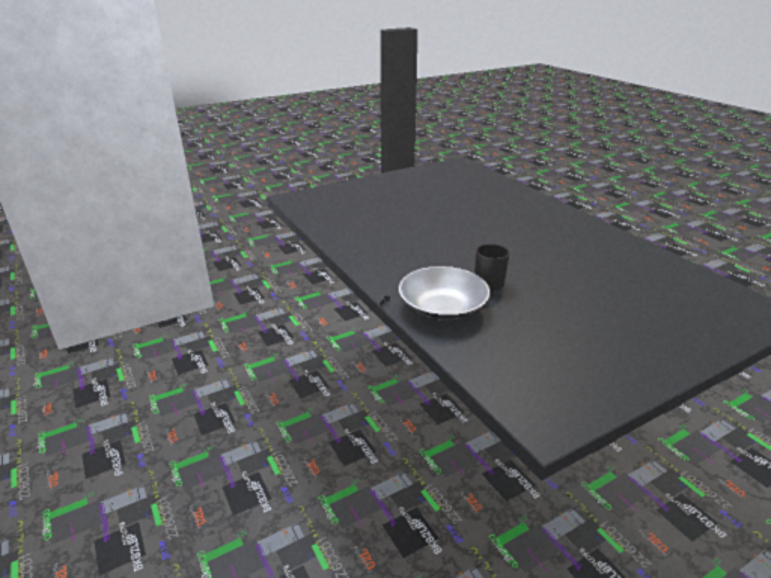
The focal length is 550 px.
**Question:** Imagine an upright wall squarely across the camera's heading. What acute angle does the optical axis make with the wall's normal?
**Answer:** 32 deg

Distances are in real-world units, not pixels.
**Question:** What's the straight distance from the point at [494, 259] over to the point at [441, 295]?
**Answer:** 12.0 cm

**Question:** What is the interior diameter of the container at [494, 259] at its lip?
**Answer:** 5.9 cm

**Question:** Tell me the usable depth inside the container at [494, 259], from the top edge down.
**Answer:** 6.6 cm

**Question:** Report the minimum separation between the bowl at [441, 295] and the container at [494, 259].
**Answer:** 1.8 cm

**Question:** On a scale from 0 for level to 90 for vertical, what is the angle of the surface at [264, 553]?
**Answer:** 0 deg

